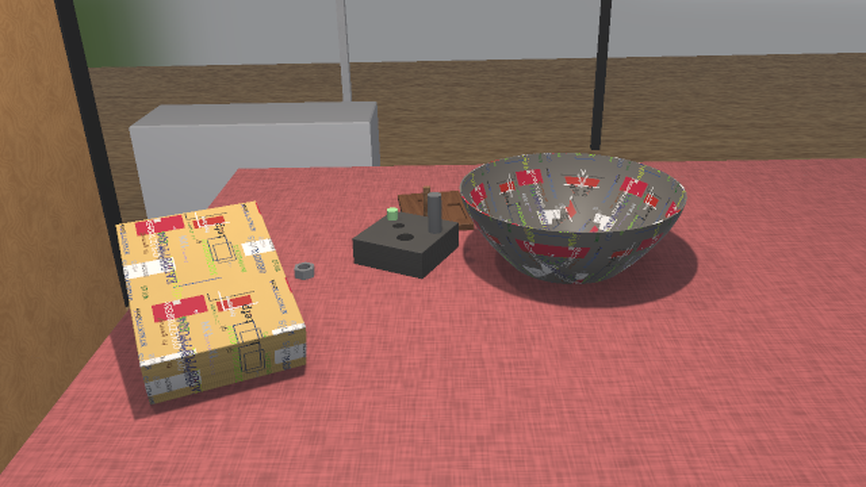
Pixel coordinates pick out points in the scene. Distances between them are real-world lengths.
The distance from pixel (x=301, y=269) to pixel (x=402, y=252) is 10.5 cm.
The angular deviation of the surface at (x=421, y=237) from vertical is 89 deg.
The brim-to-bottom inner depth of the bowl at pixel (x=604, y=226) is 7.7 cm.
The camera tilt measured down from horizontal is 25 deg.
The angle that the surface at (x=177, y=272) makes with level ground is 17 deg.
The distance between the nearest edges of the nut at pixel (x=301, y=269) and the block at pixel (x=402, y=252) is 4.3 cm.
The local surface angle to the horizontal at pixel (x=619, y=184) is 61 deg.
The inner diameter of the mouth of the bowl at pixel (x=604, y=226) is 22.4 cm.
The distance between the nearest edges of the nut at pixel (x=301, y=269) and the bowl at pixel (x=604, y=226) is 16.6 cm.
